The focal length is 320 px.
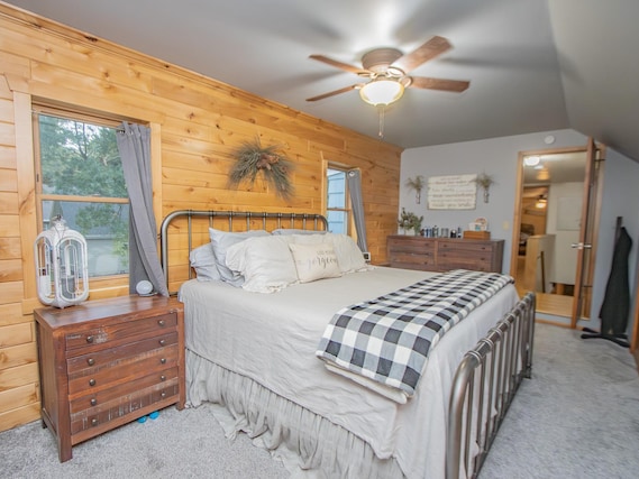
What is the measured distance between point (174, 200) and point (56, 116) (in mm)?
867

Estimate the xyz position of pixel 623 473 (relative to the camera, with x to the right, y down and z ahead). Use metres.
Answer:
(1.56, 1.20, 1.68)

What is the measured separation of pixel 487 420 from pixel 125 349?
202cm

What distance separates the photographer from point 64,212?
2.10 m

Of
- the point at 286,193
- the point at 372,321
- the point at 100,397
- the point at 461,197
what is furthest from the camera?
the point at 461,197

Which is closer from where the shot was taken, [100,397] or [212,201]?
[100,397]

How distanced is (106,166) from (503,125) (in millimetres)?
4087

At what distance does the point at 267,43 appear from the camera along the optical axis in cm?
214

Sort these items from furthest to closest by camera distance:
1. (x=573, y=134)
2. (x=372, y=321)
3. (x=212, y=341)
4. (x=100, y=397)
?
(x=573, y=134) → (x=212, y=341) → (x=100, y=397) → (x=372, y=321)

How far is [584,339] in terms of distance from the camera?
3547 millimetres

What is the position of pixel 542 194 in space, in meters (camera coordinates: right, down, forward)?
(4.55, -0.92, 6.65)

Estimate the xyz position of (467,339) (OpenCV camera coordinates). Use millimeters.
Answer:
(695, 470, 1527)

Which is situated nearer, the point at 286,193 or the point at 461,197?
the point at 286,193

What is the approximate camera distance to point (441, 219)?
4911mm

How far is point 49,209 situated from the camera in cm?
203

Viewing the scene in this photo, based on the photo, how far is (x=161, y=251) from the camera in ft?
7.87

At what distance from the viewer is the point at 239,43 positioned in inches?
84.1

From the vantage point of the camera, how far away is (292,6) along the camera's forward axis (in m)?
1.76

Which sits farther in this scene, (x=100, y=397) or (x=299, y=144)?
(x=299, y=144)

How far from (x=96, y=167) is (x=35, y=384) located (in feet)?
4.66

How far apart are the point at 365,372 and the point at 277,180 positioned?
7.53 ft

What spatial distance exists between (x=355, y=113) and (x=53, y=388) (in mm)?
3363

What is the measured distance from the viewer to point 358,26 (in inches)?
75.9
